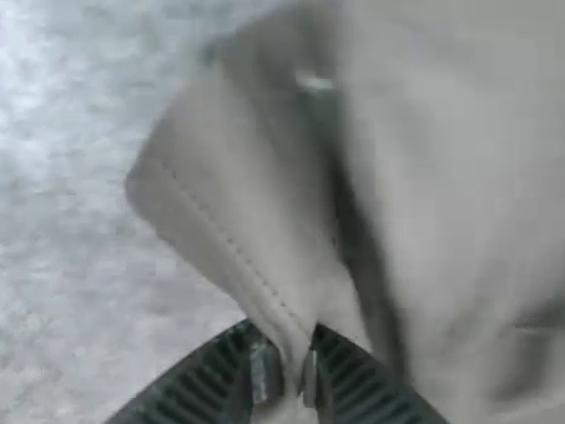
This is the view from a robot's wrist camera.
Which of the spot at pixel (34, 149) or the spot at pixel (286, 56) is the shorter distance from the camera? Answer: The spot at pixel (286, 56).
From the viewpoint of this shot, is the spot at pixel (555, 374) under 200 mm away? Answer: Yes.
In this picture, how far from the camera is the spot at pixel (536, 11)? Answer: 118 mm.
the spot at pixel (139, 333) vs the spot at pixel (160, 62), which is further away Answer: The spot at pixel (139, 333).
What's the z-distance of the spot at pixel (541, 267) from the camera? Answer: 139 mm.
